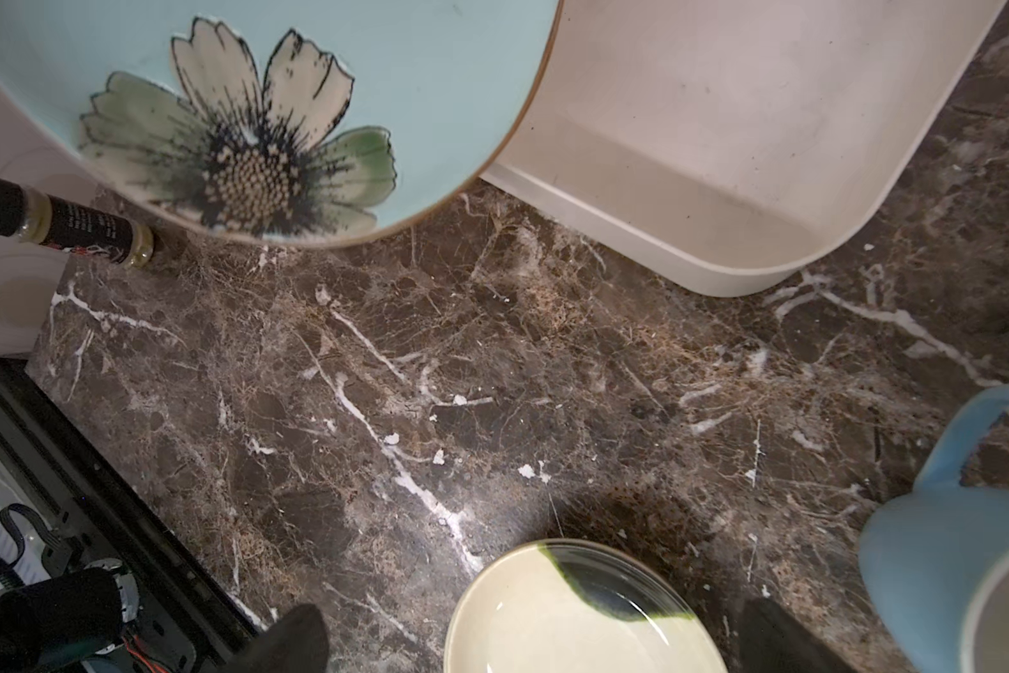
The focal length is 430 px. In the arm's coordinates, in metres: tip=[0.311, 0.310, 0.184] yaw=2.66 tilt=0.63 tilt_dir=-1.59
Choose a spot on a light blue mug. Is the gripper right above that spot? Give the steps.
Light blue mug: pixel (940, 539)
Going straight down, the gripper lands at: (618, 495)
Offset right in the image ≈ 0.119 m
Offset up in the image ≈ 0.003 m
Image right, in the arm's axes = (cos(yaw), sin(yaw)) = (cos(2.66), sin(2.66)) = (-0.886, 0.463)
Image up, in the arm's axes = (-sin(yaw), cos(yaw)) = (-0.463, -0.886)
Move = offset right × image right + offset up × image up = 0.119 × (-0.886, 0.463) + 0.003 × (-0.463, -0.886) = (-0.107, 0.052) m
Target = tip + move = (0.311, 0.310) + (-0.107, 0.052) = (0.204, 0.362) m
Distance to move = √((-0.107)² + 0.052²) = 0.119 m
Lined up (within 0.02 m)? 0.119 ≥ 0.02, so no
